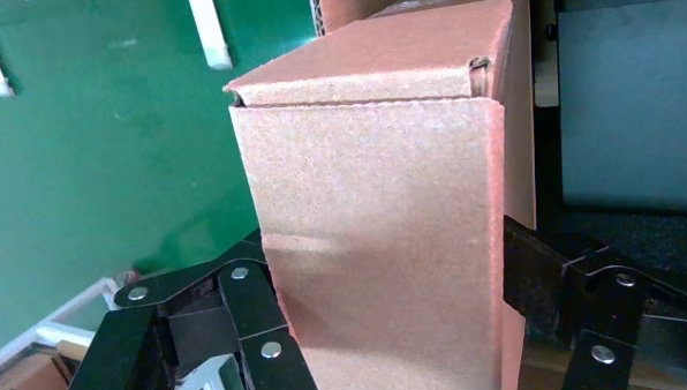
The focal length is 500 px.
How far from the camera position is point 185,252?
1702mm

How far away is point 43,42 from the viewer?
147.3 centimetres

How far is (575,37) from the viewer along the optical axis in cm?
37.3

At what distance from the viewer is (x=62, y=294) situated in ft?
7.348

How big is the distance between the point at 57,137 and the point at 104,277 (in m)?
0.598

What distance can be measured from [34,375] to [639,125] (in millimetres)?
1555

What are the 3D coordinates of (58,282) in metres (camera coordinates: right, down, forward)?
(-1.219, 0.373, 2.207)

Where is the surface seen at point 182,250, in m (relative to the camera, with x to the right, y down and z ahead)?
(-0.534, 0.187, 1.706)

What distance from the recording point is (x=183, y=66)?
51.02 inches

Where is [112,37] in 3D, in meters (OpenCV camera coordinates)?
(-0.608, -0.416, 1.349)

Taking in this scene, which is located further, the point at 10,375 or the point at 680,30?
the point at 10,375

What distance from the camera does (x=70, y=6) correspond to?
1.353m

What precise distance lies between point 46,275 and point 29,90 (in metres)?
0.951

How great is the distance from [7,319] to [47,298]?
49.4 cm

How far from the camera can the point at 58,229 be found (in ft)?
6.466

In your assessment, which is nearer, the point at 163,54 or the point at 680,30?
the point at 680,30

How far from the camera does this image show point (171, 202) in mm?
1600

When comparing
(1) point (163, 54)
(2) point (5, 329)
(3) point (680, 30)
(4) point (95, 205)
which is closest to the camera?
(3) point (680, 30)

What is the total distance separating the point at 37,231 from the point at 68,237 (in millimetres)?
189

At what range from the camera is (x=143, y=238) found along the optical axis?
5.795 feet

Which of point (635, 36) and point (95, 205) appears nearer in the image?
point (635, 36)

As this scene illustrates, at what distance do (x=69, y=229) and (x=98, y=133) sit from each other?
546 millimetres

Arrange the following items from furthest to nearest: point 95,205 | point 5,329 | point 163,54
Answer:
point 5,329, point 95,205, point 163,54
